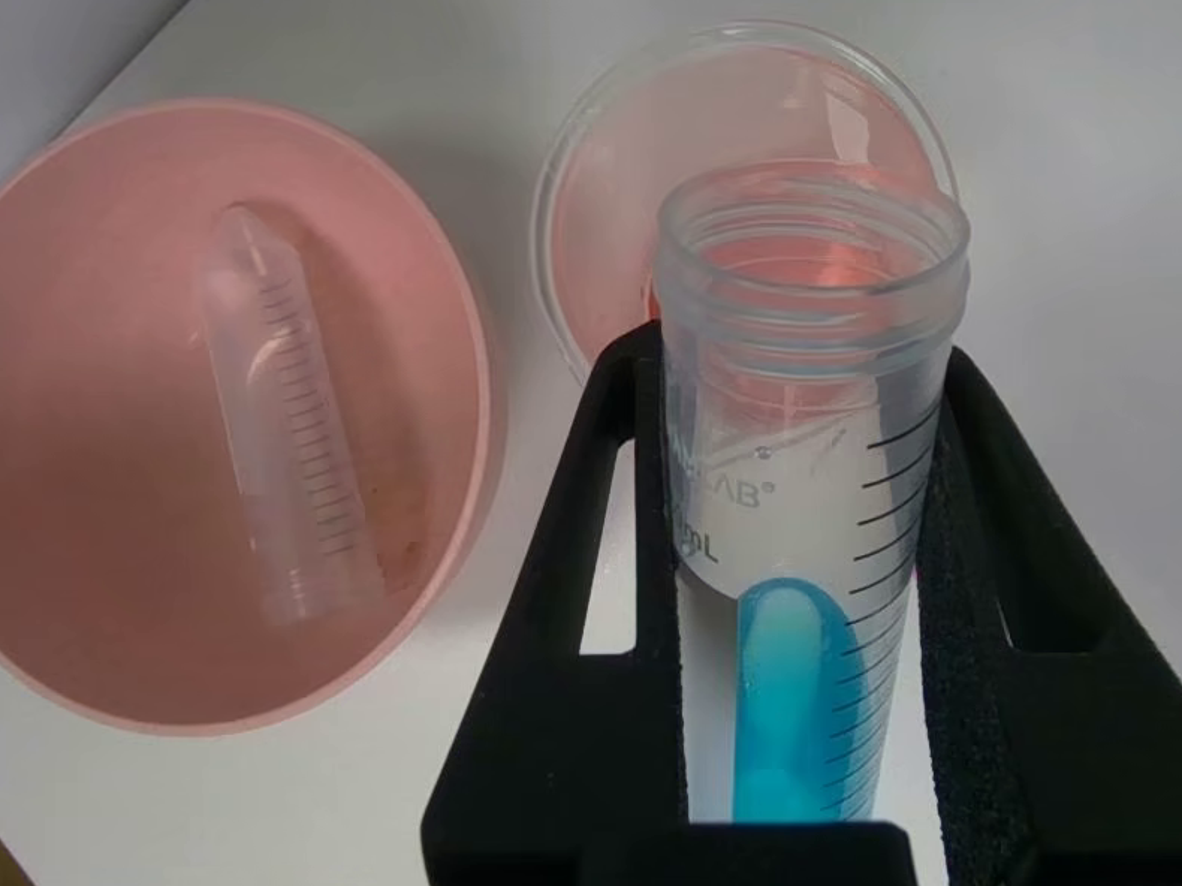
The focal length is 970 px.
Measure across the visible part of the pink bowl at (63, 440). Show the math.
True span: about 14.9 cm
Opposite edges: (198, 99), (198, 732)
Span in pixels = 732 - 99 = 633 px
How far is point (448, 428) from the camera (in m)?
0.28
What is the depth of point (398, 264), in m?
0.28
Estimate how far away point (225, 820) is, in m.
0.31
